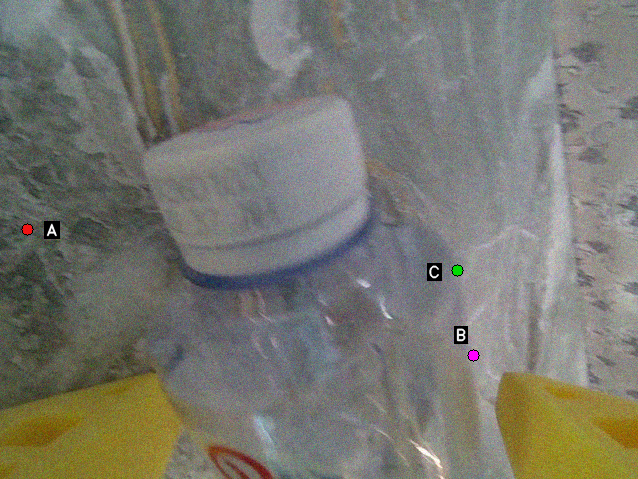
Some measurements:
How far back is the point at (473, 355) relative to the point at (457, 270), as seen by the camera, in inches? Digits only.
0.9
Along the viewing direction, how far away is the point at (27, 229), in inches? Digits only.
2.7
